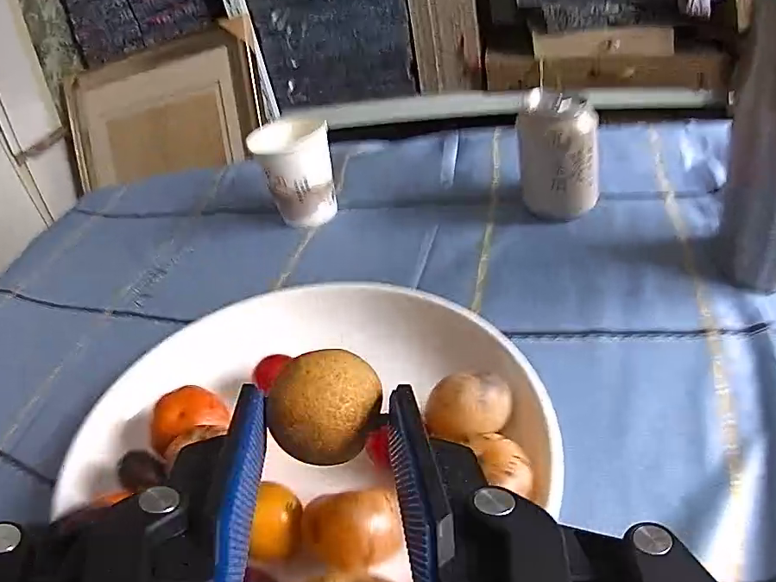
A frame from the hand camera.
How far away does the orange located at [188, 408] sit from the point where this was shot?
10.3 in
In three-dimensional space, how far apart are the white bowl located at [413, 338] and the orange located at [188, 408]?
5.2 in
width of the fruit located at [327, 396]?
1.0 in
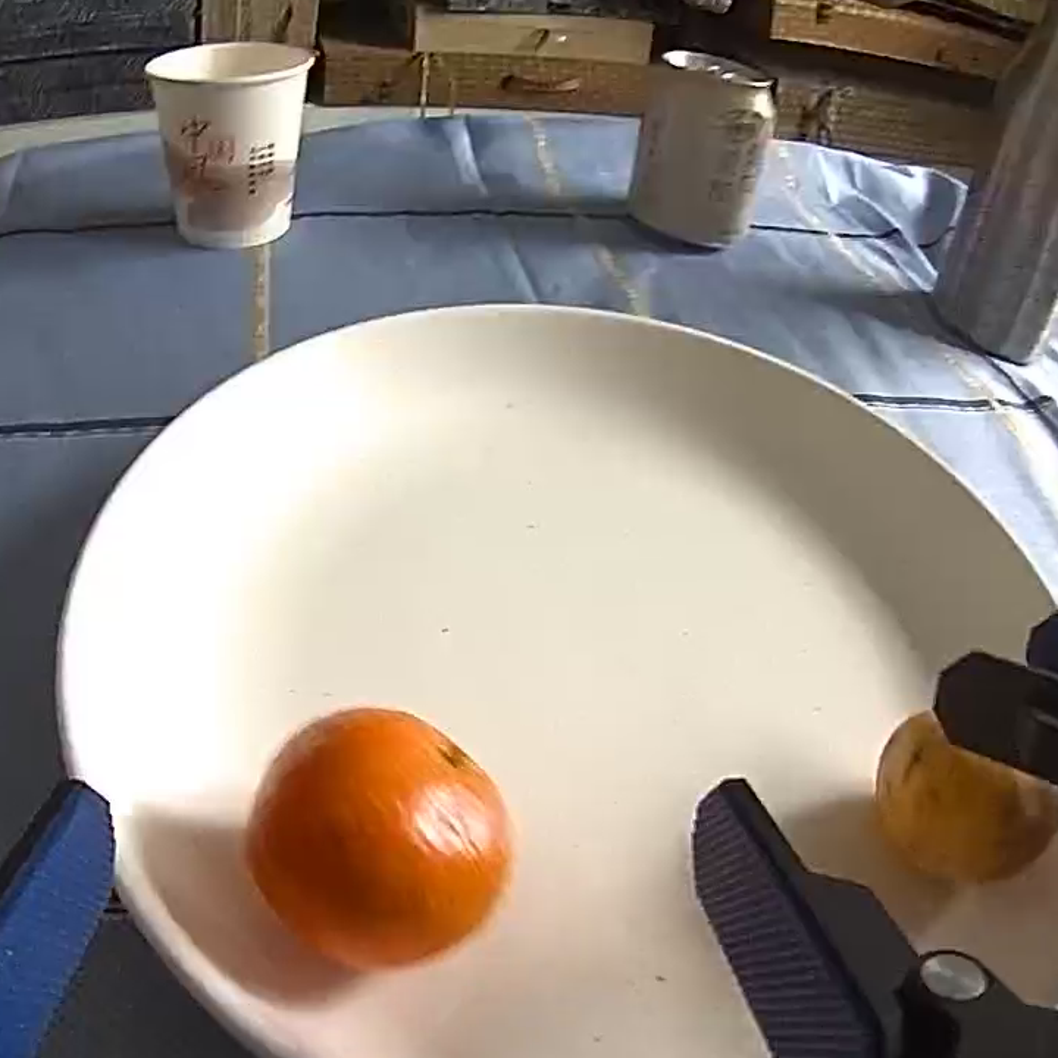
How far away does the can located at [704, 140] sit from the point where this was shot?
14.6 in
In three-dimensional space, how far apart are the big orange located at [378, 842] and the can located at [704, 140]?
14.5 in
width of the big orange?
1.7 in
